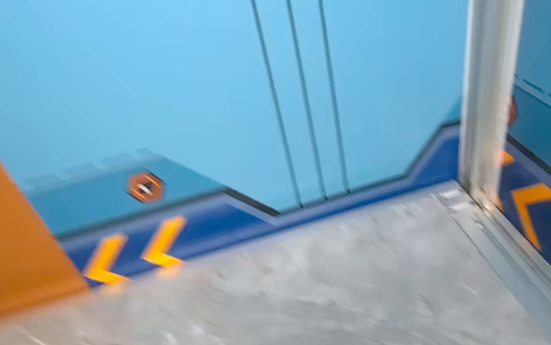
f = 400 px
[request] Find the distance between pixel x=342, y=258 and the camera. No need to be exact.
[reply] Roughly 20 inches.
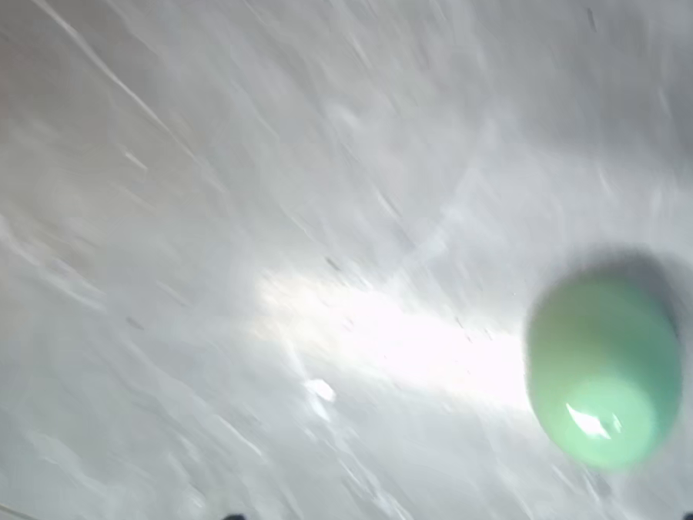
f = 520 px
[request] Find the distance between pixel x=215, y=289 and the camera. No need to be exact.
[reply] Roughly 10 inches.
